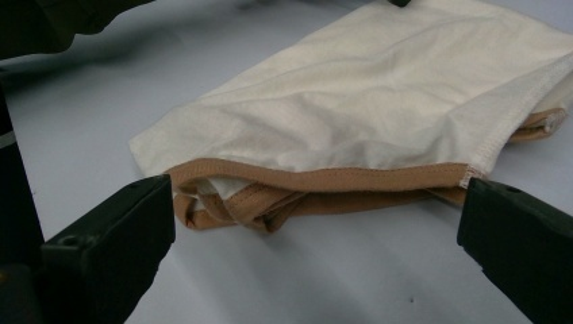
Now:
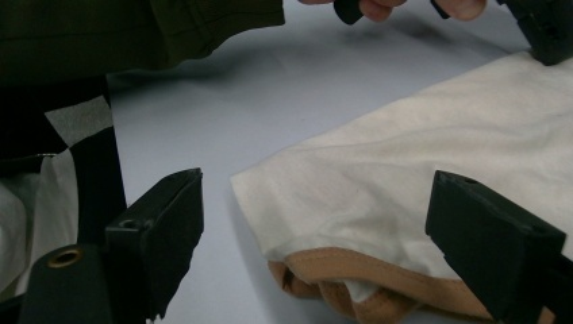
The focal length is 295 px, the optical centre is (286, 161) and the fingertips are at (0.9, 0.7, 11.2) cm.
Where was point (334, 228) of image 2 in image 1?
[211, 152]
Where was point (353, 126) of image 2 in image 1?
[239, 77]
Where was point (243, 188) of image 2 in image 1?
[138, 144]
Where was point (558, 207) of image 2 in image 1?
[402, 108]
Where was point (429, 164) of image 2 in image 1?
[300, 93]
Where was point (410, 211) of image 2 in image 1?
[280, 129]
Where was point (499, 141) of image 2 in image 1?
[357, 67]
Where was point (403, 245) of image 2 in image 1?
[275, 156]
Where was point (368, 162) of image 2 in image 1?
[247, 100]
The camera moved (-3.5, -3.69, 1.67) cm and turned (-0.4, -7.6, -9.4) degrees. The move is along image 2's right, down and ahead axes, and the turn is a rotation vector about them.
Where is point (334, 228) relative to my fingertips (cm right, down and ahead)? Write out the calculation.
In image 1: (211, 152)
Lens distortion: small
With the camera's turn undone = (211, 152) rotated by (0.4, 7.6, 9.4) degrees = (254, 141)
Shift in y = 141 − 228 = -87 px
Pixels from centre = 141 − 161 = -20 px
Depth = (focal length × move down − pixels from centre × move ahead) ÷ shift = (295 × (-3.69) − (-20) × 1.67) ÷ (-87) = (-1088.55 − (-33.4)) ÷ (-87) = -1055.15 ÷ (-87) = 12.1 cm
Right of the camera = (x − centre x) × depth ÷ focal length = (334 − 286) × 12.1 ÷ 295 = 2.0 cm
Down from the camera = (y − centre y) × depth ÷ focal length = (228 − 161) × 12.1 ÷ 295 = 2.7 cm
From the fingertips = (right, down, depth) − fingertips = (2.0, 2.7, 12.1) − (0.9, 0.7, 11.2) = (1.1, 2.0, 0.9) cm
Between the fingers? no
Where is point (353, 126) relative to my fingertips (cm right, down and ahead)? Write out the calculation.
In image 1: (239, 77)
Lens distortion: small
With the camera's turn undone = (239, 77) rotated by (0.4, 7.6, 9.4) degrees = (293, 72)
Shift in x = 293 − 353 = -60 px
Pixels from centre = 293 − 286 = 7 px
Depth = (focal length × move right − pixels from centre × move ahead) ÷ shift = (295 × (-3.5) − 7 × 1.67) ÷ (-60) = (-1032.5 − 11.69) ÷ (-60) = -1044.19 ÷ (-60) = 17.4 cm
Right of the camera = (x − centre x) × depth ÷ focal length = (353 − 286) × 17.4 ÷ 295 = 4.0 cm
Down from the camera = (y − centre y) × depth ÷ focal length = (126 − 161) × 17.4 ÷ 295 = -2.1 cm
From the fingertips = (right, down, depth) − fingertips = (4.0, -2.1, 17.4) − (0.9, 0.7, 11.2) = (3.1, -2.8, 6.2) cm
Between the fingers? no
